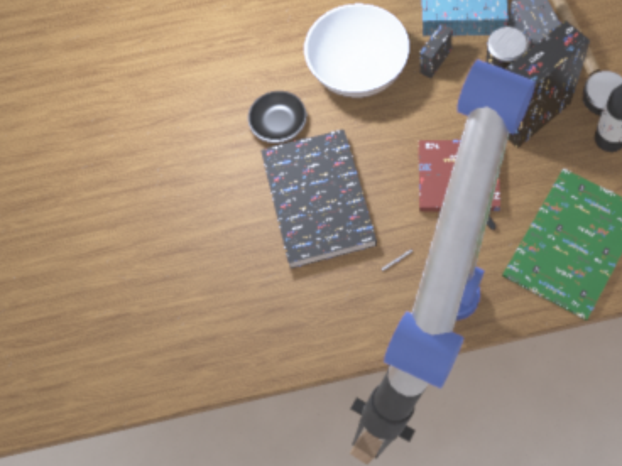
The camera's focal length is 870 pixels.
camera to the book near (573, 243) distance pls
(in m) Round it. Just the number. 1.5
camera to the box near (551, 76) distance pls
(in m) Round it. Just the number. 1.5
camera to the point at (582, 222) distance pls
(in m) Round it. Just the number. 1.5
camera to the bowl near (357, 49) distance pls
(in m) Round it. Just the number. 1.7
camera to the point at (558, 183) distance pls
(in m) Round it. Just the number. 1.6
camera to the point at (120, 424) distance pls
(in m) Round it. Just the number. 1.5
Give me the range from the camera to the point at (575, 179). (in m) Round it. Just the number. 1.6
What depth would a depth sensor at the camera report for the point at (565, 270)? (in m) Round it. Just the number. 1.5
